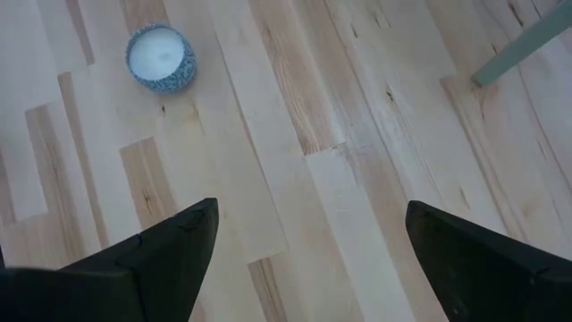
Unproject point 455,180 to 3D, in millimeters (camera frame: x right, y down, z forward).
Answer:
(165, 18, 281)

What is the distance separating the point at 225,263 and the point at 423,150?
8.79 inches

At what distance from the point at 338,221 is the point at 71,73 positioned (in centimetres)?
32.5

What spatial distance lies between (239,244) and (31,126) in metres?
0.257

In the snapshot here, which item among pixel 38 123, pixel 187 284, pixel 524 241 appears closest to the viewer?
pixel 187 284

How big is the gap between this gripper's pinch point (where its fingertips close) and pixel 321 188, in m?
0.179

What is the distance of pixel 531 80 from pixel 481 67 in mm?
50

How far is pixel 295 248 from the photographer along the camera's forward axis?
0.280 m

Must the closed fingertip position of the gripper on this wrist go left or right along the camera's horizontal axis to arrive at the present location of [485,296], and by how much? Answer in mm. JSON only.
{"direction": "right", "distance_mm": 38}

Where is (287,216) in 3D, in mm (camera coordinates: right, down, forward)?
(1, 54, 284)

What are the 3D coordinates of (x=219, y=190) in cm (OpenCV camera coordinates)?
(-6.7, 2.9, 29.0)

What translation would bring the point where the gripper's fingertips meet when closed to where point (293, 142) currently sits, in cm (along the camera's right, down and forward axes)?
(-0.3, -3.8, 18.3)

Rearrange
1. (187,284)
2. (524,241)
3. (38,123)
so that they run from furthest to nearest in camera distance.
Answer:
(38,123), (524,241), (187,284)

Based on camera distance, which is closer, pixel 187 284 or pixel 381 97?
pixel 187 284

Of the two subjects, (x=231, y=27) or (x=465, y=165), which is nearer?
(x=465, y=165)

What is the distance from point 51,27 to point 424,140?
42.2cm

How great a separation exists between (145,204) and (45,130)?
13.9 cm

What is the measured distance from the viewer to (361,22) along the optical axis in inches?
11.98

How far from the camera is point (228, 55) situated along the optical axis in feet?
1.007

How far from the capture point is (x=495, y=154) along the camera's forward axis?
282 millimetres

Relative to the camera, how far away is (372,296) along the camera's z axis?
0.271m

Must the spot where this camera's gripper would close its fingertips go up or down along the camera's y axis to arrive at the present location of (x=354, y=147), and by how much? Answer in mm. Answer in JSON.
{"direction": "up", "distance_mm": 33}

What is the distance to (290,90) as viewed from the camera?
299 millimetres

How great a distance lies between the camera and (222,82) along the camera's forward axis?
30.4 centimetres

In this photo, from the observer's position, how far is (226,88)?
303 mm

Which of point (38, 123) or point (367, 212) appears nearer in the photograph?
point (367, 212)

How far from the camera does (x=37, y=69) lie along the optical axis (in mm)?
315
